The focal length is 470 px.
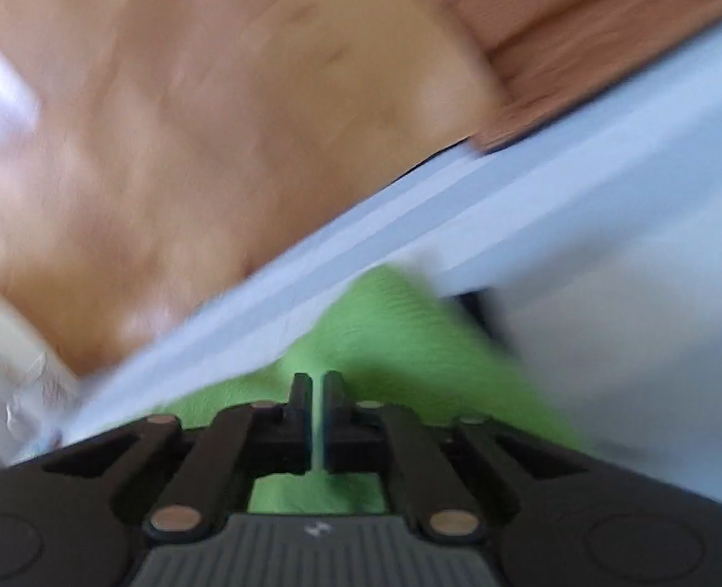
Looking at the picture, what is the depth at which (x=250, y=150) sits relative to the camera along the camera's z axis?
0.45 meters

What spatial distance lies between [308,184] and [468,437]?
40.4cm

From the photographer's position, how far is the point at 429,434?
86 mm

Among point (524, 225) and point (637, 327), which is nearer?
point (637, 327)

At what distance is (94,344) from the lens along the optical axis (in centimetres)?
60.8

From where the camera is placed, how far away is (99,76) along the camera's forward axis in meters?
0.41

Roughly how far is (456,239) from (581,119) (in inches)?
5.33

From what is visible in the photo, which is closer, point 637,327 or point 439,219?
point 637,327

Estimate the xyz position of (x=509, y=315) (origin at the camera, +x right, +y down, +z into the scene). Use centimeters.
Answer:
(7.0, 1.1, 21.4)

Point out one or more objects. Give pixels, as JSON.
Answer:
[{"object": "green garment", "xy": [389, 322]}]

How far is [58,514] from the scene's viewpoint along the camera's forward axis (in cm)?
5.1

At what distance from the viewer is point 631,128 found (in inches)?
9.74

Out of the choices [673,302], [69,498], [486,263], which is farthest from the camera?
[486,263]

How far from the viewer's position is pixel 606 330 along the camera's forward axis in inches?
6.52

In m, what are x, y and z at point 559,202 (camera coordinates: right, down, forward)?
(0.115, -0.051, 0.249)

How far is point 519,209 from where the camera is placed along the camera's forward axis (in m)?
0.27

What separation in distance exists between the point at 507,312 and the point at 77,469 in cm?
19.2

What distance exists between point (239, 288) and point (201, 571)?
50.0cm
